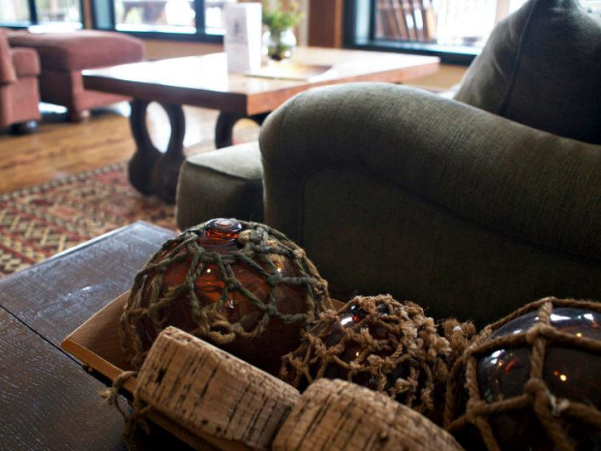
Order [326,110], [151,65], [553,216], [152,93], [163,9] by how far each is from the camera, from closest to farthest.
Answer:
[553,216]
[326,110]
[152,93]
[151,65]
[163,9]

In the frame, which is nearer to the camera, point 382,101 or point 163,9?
point 382,101

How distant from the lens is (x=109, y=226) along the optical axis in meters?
2.01

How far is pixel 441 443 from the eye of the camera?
341 millimetres

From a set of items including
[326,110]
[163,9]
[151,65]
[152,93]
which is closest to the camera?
[326,110]

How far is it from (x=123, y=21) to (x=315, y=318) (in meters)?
6.01

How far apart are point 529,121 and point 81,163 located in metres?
2.35

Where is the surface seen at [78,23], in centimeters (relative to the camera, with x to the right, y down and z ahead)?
(-225, -205, 594)

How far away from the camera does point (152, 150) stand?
2.31 metres

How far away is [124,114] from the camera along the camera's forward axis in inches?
152

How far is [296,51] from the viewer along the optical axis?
9.39 feet

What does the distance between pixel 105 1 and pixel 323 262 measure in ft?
17.4

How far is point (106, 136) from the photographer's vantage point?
327 centimetres

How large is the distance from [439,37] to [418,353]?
4.29 meters

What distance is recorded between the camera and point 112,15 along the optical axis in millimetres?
5518

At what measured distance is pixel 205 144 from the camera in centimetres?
303

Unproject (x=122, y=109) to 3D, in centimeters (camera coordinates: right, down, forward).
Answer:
(-121, -79, 399)

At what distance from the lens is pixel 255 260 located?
500 millimetres

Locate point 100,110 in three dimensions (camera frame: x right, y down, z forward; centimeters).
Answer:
(-136, -78, 398)

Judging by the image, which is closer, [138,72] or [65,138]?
[138,72]

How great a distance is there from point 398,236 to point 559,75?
1.05ft

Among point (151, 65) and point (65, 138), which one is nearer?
point (151, 65)

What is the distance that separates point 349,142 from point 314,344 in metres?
0.46
